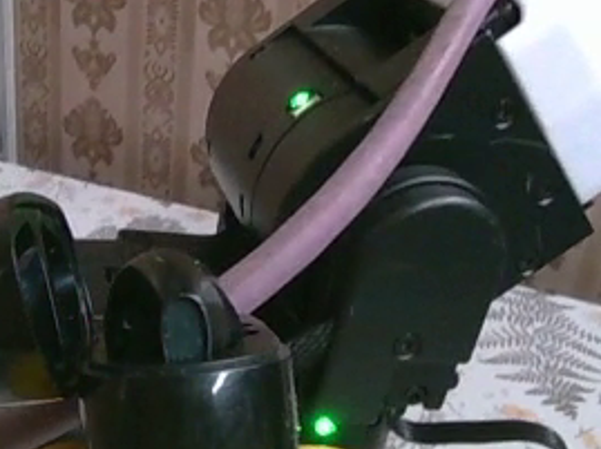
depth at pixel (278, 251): 15.4 centimetres
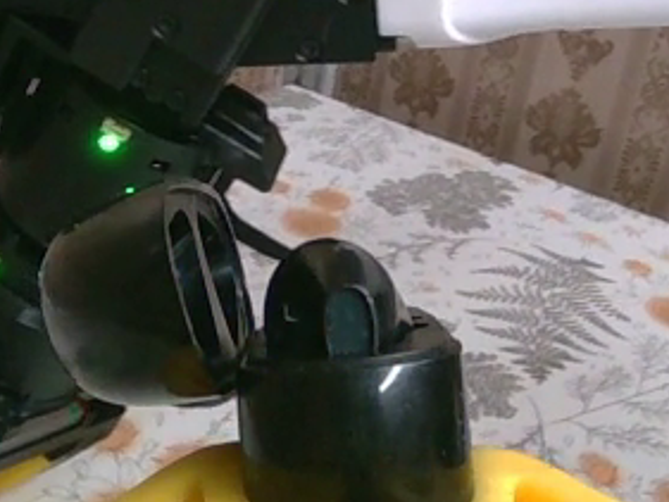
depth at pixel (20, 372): 27.9 centimetres
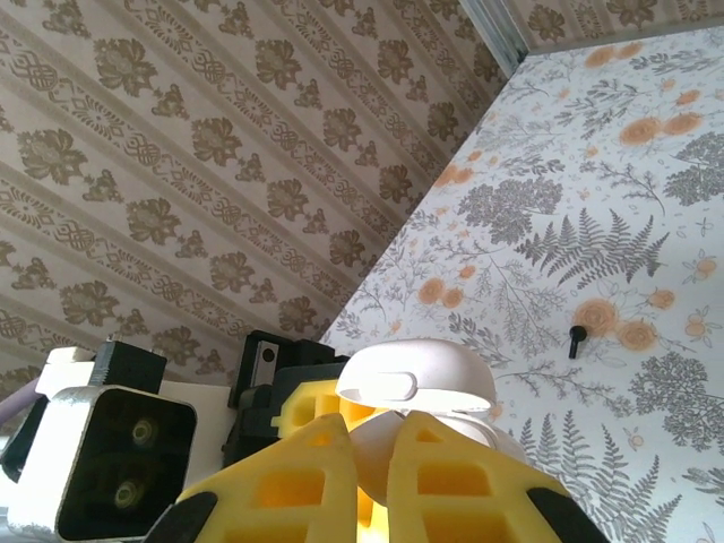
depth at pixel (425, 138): 77.7 centimetres
